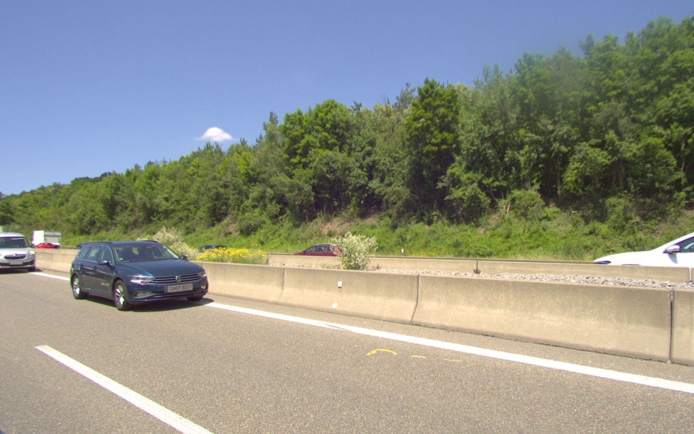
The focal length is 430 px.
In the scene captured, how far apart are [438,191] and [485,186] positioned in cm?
462

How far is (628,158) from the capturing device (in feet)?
92.3

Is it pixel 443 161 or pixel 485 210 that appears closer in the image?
pixel 485 210

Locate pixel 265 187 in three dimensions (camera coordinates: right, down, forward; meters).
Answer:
(-10.68, -3.68, 56.90)

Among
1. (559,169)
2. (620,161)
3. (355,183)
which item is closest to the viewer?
(620,161)

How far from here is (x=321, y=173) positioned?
49.2m

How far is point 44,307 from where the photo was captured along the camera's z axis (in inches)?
383

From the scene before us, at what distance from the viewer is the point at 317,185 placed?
2017 inches

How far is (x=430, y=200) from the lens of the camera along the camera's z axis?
45.3 meters

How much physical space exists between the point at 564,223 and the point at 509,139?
982 cm

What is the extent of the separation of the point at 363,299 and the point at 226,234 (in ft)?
182

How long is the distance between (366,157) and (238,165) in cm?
2587

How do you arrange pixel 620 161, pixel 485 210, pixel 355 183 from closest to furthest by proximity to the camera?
pixel 620 161 → pixel 485 210 → pixel 355 183

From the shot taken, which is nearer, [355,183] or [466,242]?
[466,242]

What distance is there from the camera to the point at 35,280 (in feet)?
54.1

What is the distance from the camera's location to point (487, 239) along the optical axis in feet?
114

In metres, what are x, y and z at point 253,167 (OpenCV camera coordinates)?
(-12.40, -6.41, 57.99)

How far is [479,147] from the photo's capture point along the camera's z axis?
38.1 metres

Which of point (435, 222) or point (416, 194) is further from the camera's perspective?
point (416, 194)

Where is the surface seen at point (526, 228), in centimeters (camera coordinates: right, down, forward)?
(1373, 82, 3317)

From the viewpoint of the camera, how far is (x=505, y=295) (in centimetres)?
629

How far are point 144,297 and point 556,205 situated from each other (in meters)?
34.2

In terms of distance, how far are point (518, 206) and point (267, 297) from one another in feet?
102
